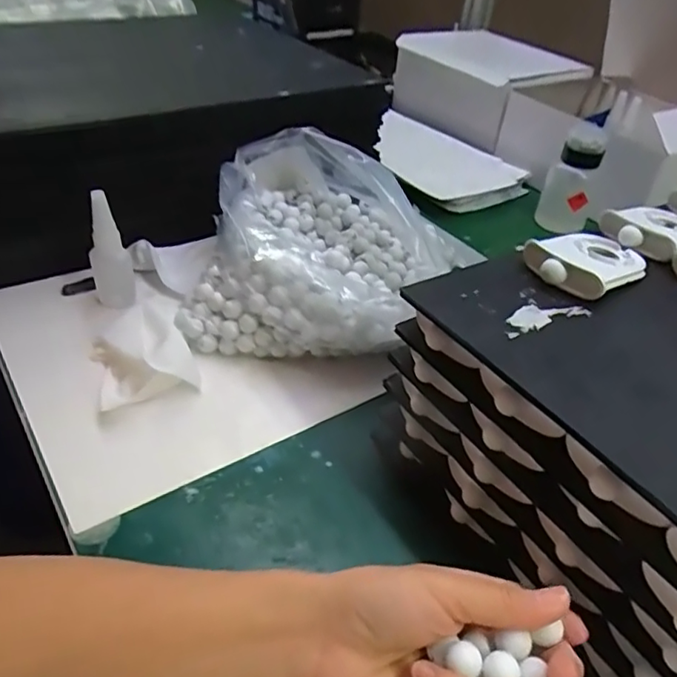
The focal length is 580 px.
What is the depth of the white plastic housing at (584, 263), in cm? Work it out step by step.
Opposite edges: (530, 239), (631, 282)
Real size: about 7.2 cm
Size in the image = sqrt((631 - 530)^2 + (282 - 239)^2) = 110 px
Depth = focal length * real size / size in the image = 580 * 7.2 / 110 = 38.0 cm
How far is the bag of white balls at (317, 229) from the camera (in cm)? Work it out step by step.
Opposite edges: (211, 260), (462, 260)
Real size: about 22.3 cm
Size in the image = 462 - 211 = 251 px
Depth = focal length * real size / size in the image = 580 * 22.3 / 251 = 51.5 cm
